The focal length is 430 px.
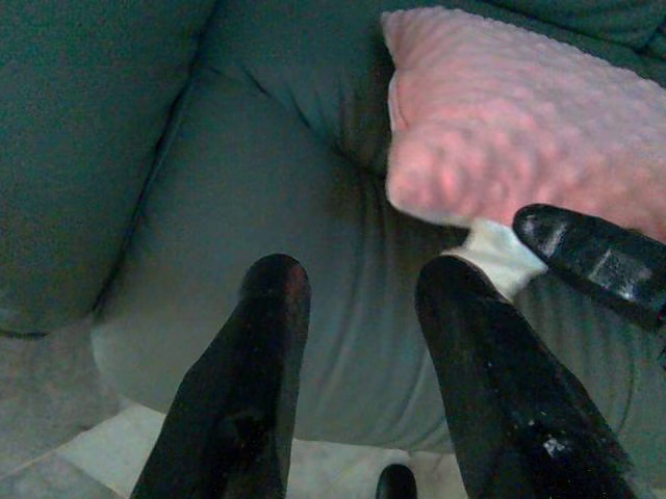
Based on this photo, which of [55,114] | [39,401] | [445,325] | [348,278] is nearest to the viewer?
[445,325]

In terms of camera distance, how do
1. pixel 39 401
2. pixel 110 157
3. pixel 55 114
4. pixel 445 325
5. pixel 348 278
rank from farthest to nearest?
pixel 39 401, pixel 348 278, pixel 110 157, pixel 55 114, pixel 445 325

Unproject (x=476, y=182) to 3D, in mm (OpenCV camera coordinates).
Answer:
(77, -39, 234)

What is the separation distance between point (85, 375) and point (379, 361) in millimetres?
528

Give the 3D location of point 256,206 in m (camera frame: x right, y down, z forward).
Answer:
(-0.053, -0.029, 0.273)

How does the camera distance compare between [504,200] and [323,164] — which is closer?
[504,200]

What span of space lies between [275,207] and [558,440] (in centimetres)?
24.0

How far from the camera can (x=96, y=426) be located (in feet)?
1.975

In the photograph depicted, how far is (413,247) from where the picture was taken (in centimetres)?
30.7

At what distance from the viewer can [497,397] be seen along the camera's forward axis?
61mm

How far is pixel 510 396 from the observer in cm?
6.0

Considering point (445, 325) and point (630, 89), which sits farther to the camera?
point (630, 89)

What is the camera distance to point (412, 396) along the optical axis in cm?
29.0

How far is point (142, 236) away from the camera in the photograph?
0.820 feet

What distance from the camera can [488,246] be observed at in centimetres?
24.2

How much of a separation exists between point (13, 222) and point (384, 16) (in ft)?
1.033

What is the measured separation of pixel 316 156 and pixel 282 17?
139 millimetres

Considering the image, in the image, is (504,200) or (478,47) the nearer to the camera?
(504,200)

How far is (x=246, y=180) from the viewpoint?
0.278 m

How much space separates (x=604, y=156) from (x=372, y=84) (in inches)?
7.35

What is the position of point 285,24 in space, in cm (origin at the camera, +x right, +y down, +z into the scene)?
(-4.5, -19.1, 34.9)

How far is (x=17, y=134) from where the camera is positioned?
175 millimetres

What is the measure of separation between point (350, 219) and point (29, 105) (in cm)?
18.7
